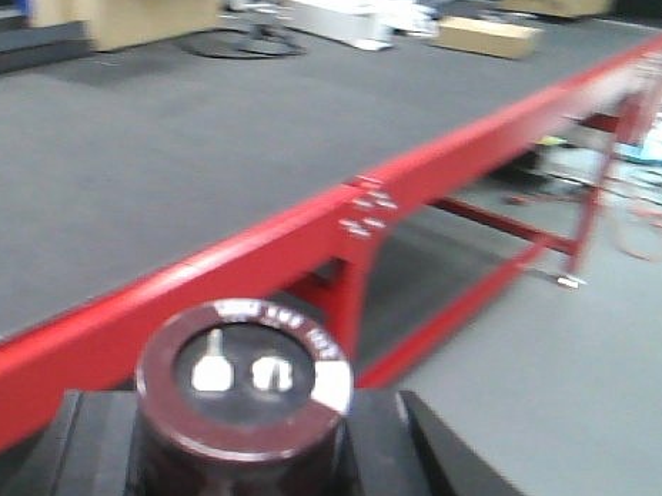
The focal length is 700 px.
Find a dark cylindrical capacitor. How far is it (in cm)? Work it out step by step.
Position in the image: (241, 409)
Edge pixels: (134, 435), (337, 474)
Apparent size = √((337 − 134)² + (474 − 435)²) = 207 px
Real size ≈ 3.0 cm
Distance from the camera = focal length × real size ÷ apparent size = 700 × 3.0 ÷ 207 = 10.1 cm
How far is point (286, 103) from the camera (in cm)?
126.0
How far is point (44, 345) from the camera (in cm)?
66.9
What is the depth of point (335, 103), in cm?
127.8
